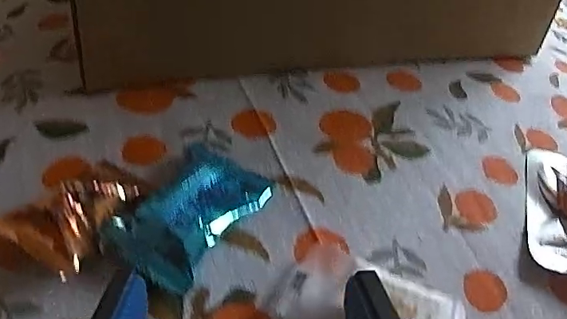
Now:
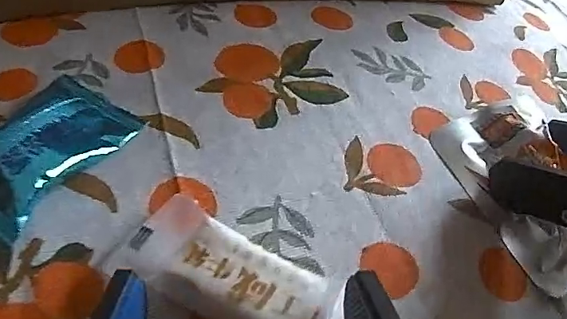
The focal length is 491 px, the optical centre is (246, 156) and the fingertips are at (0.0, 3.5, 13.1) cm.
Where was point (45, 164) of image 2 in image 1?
[208, 224]
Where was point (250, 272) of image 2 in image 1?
[396, 300]
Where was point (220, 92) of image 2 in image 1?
[330, 153]
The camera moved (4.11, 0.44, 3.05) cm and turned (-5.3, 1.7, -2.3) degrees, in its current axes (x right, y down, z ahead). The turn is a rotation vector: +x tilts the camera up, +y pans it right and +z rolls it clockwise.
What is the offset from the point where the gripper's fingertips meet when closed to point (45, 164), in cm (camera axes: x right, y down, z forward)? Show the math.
Match in image 1: (208, 224)
Lens distortion: too large to triangulate
Depth ≈ 13.7 cm
Right of the camera ≈ -6.0 cm
Down from the camera ≈ 0.2 cm
From the fingertips = (right, down, depth) - fingertips = (-6.0, 0.2, 13.7) - (0.0, 3.5, 13.1) = (-6.0, -3.3, 0.6) cm
Is that point where the fingertips would close? no
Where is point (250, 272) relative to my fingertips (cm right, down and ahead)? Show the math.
Match in image 1: (396, 300)
Lens distortion: too large to triangulate
Depth ≈ 12.2 cm
Right of the camera = (x - centre x) · depth / focal length = (250 - 246) · 12.2 / 491 = 0.1 cm
Down from the camera = (y - centre y) · depth / focal length = (272 - 156) · 12.2 / 491 = 2.9 cm
From the fingertips = (right, down, depth) - fingertips = (0.1, 2.9, 12.2) - (0.0, 3.5, 13.1) = (0.1, -0.6, -0.9) cm
Is that point where the fingertips would close? yes
